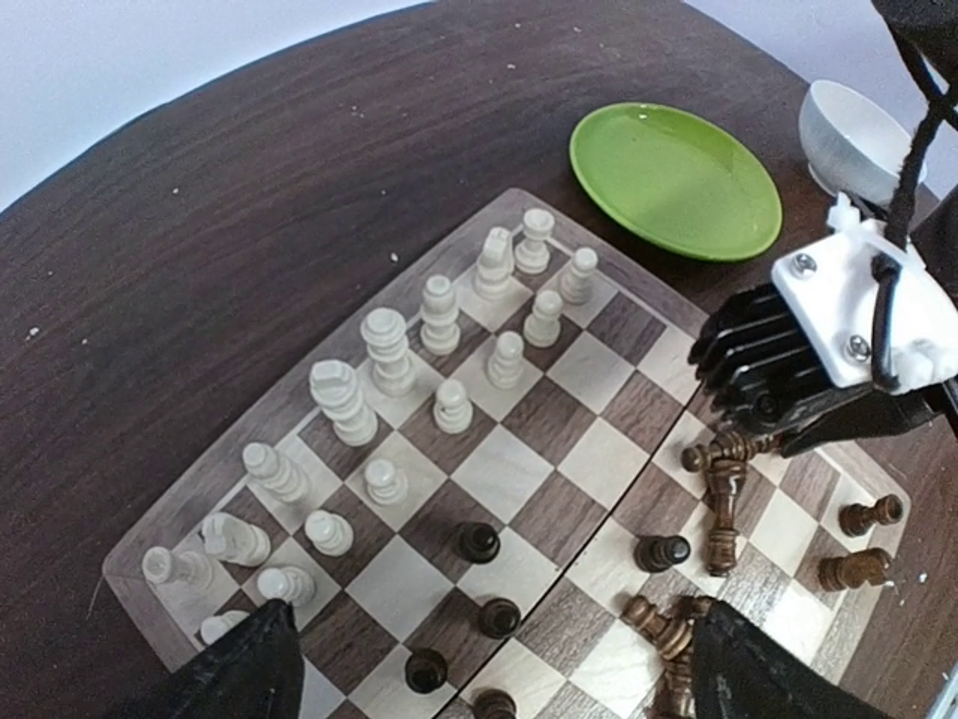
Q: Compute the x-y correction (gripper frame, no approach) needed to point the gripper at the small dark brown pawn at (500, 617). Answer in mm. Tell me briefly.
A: Shift 1 millimetre right and 61 millimetres down.
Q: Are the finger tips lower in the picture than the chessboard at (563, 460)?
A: Yep.
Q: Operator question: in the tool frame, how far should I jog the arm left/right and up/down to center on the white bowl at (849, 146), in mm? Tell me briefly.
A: The gripper should go 250 millimetres right and 122 millimetres up.
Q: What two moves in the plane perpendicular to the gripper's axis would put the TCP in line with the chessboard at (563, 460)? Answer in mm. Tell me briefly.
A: Move 27 millimetres right and 29 millimetres down.
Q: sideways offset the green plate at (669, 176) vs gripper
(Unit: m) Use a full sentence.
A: To line the gripper up with the green plate at (669, 176), it needs to move 0.116 metres right.
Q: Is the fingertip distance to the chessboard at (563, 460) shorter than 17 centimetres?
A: yep
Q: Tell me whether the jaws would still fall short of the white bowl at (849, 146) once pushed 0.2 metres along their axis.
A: yep
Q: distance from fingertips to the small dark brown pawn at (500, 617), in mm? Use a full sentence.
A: The gap from the gripper tips to the small dark brown pawn at (500, 617) is around 81 millimetres.
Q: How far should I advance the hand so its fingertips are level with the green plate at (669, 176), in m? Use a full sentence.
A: The remaining forward travel before the fingers are even with the green plate at (669, 176) is 0.275 metres.
